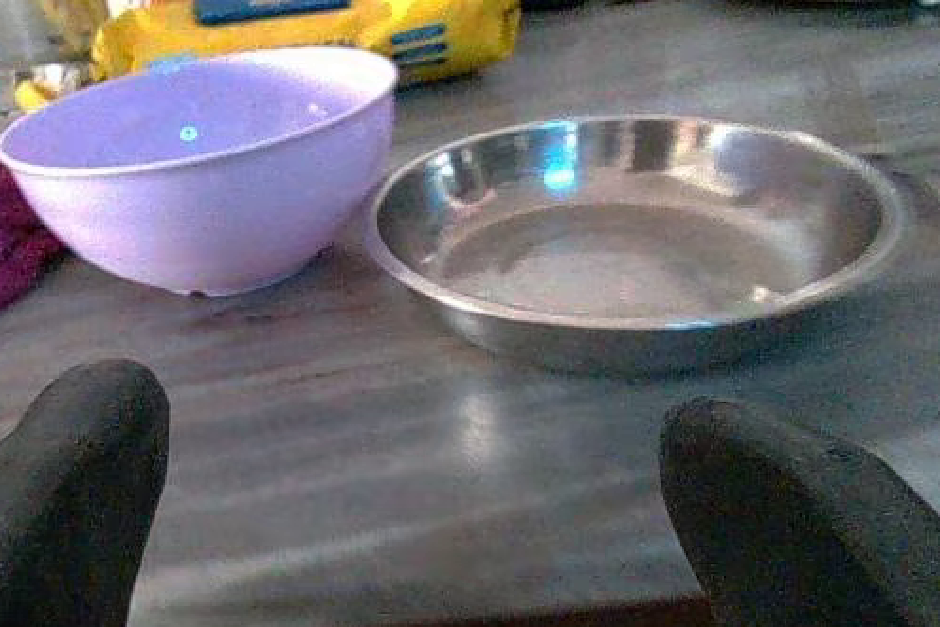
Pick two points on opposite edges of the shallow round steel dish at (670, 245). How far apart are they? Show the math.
Physical size ≈ 13.7 cm
Edge pixels: (368, 245), (895, 245)
Size in the image = 895 − 368 = 527 px
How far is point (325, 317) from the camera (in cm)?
25.2
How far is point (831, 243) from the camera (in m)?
0.228
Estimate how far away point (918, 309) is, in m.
0.209
